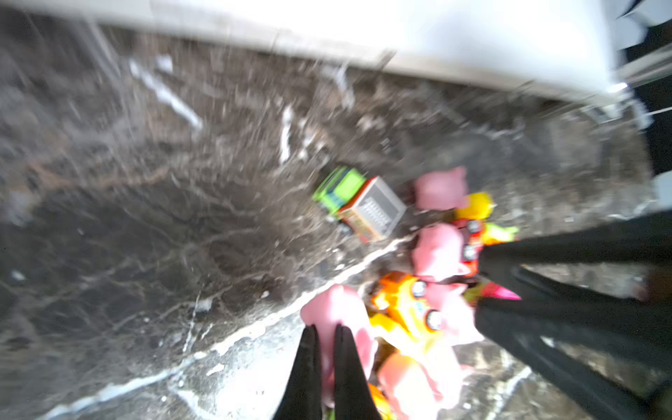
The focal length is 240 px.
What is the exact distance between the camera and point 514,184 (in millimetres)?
270

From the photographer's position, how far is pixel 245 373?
5.55 inches

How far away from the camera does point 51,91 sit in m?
0.123

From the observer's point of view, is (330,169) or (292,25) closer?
(292,25)

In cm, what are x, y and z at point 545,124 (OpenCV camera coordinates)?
(28.7, -9.9, 31.3)

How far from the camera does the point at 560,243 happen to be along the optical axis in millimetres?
89

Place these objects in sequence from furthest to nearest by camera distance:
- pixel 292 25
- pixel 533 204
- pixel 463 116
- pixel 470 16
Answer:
pixel 533 204 → pixel 463 116 → pixel 470 16 → pixel 292 25

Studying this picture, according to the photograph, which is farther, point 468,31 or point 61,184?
point 468,31

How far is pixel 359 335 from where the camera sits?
9.6 cm

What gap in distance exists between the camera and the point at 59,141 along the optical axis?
0.400 feet

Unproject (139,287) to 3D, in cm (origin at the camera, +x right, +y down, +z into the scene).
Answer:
(-10.2, 4.2, 12.7)

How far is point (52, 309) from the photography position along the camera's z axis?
0.371ft

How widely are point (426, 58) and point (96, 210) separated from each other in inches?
8.07

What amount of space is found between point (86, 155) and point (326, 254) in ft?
0.481

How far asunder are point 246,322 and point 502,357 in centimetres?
24.2

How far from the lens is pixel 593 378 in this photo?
0.077 m

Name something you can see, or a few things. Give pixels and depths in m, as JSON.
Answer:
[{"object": "pale-pink pig", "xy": [338, 305], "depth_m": 0.091}, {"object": "grey ladder bed", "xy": [360, 203], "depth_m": 0.144}]

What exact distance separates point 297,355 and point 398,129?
0.620 ft
